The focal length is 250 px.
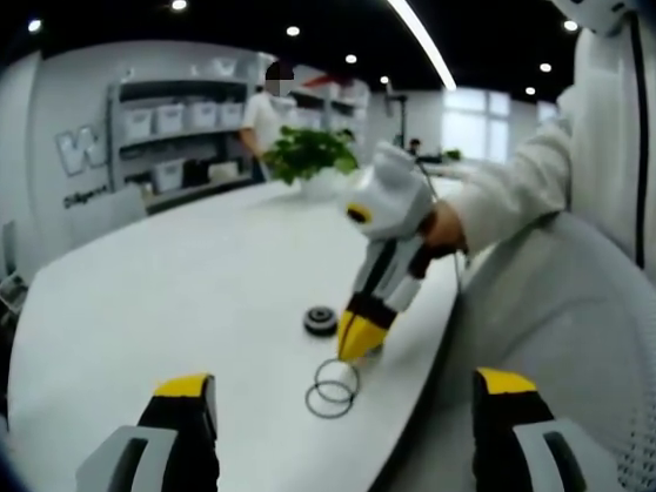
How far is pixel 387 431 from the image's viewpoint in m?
0.168

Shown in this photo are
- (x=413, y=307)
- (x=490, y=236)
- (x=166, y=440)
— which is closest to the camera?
(x=166, y=440)

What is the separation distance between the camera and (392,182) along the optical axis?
0.205 metres

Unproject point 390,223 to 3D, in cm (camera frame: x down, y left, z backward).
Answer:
(-1.9, -5.4, -20.9)

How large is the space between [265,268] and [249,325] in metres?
0.162

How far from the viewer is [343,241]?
571 mm

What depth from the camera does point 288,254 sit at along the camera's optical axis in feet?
1.682

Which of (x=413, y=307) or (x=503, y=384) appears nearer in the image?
(x=503, y=384)

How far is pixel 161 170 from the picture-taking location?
188.7 centimetres

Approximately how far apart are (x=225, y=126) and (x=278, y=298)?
91.20 inches

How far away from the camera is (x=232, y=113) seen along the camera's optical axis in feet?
6.880

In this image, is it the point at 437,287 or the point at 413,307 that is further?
the point at 437,287

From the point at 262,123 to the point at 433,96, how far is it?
4.403m

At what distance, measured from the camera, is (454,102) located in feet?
13.253

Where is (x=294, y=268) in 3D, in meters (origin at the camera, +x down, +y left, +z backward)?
(0.040, 0.061, -0.453)

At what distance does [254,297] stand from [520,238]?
1.302ft

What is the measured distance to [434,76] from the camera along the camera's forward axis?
13.314 ft
